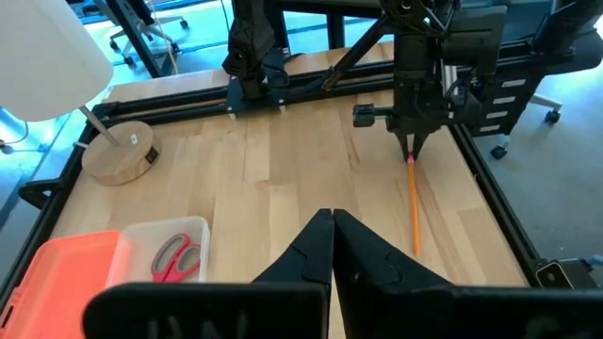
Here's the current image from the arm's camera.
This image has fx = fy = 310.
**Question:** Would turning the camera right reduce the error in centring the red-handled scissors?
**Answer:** no

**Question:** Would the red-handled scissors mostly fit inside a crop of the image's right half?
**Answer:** no

